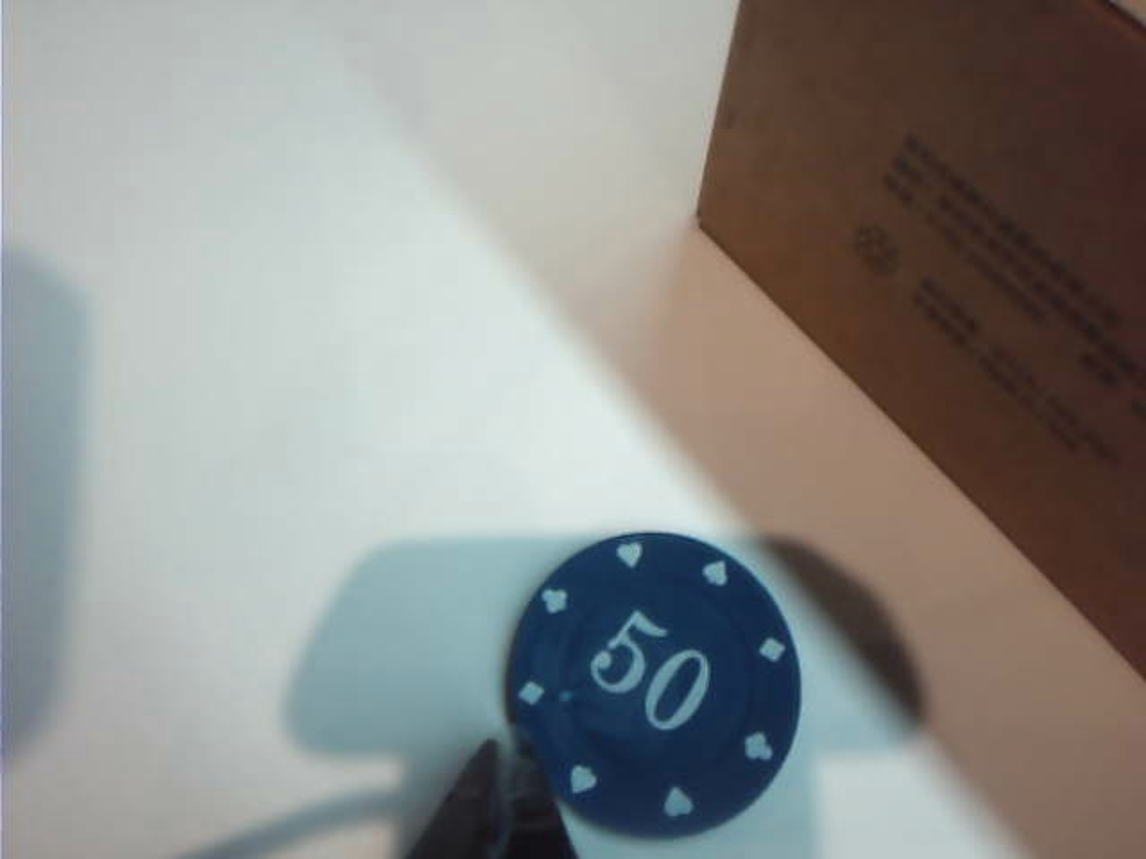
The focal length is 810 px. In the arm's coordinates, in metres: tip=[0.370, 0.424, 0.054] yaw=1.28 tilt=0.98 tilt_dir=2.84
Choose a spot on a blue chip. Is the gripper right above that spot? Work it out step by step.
Blue chip: pixel (654, 680)
Where the gripper would land: (513, 748)
Offset right in the picture ≈ 0.018 m
Offset up in the picture ≈ 0.009 m
Picture right, in the arm's axes = (cos(yaw), sin(yaw)) = (cos(1.28), sin(1.28)) = (0.287, 0.958)
Picture up, in the arm's axes = (-sin(yaw), cos(yaw)) = (-0.958, 0.287)
Move = offset right × picture right + offset up × picture up = 0.018 × (0.287, 0.958) + 0.009 × (-0.958, 0.287) = (-0.003, 0.020) m
Target = tip + move = (0.370, 0.424) + (-0.003, 0.020) = (0.367, 0.444) m
Distance to move = √((-0.003)² + 0.020²) = 0.02022 m
Lined up (within 0.02 m)? 0.02022 ≥ 0.02, so no
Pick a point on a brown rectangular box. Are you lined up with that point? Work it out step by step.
Brown rectangular box: pixel (949, 269)
Where the gripper would land: (513, 748)
Offset right in the picture ≈ 0.051 m
Offset up in the picture ≈ 0.052 m
Picture right, in the arm's axes = (cos(yaw), sin(yaw)) = (cos(1.28), sin(1.28)) = (0.287, 0.958)
Picture up, in the arm's axes = (-sin(yaw), cos(yaw)) = (-0.958, 0.287)
Move = offset right × picture right + offset up × picture up = 0.051 × (0.287, 0.958) + 0.052 × (-0.958, 0.287) = (-0.035, 0.064) m
Target = tip + move = (0.370, 0.424) + (-0.035, 0.064) = (0.335, 0.488) m
Distance to move = √((-0.035)² + 0.064²) = 0.073 m
Lined up (within 0.02 m)? 0.073 ≥ 0.02, so no
